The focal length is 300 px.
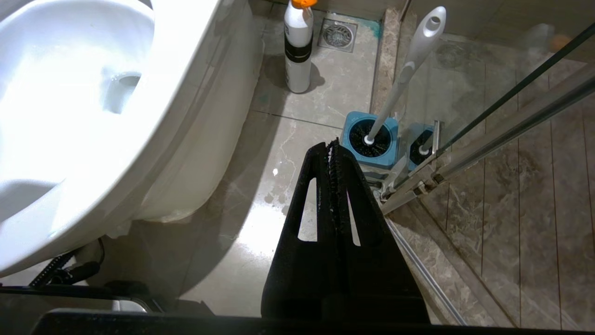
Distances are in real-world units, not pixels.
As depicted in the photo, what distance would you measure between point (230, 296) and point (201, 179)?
9.55 inches

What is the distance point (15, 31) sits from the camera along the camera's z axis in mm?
433

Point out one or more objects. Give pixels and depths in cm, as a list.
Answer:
- toilet bowl [69,93]: 48.5 cm
- metal rail [497,141]: 25.9 cm
- floor drain [338,33]: 83.0 cm
- cleaner [297,50]: 61.7 cm

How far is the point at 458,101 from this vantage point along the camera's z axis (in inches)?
13.35

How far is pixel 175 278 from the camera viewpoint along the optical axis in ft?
2.012

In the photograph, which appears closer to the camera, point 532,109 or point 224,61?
point 532,109

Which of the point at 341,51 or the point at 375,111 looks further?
the point at 341,51

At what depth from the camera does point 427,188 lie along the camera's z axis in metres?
0.412

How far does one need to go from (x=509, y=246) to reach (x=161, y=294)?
72.3cm

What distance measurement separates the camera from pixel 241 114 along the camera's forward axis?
0.716 meters

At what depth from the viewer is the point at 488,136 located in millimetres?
271

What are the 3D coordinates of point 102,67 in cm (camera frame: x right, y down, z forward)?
(-32.8, -17.1, 50.8)

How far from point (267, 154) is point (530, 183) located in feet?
1.986

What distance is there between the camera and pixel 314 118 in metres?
0.744

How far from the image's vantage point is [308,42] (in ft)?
1.985

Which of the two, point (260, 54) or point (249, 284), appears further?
point (260, 54)

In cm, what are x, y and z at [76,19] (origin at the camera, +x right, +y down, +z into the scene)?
(-33.4, -22.7, 45.7)

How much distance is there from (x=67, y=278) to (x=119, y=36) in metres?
0.388
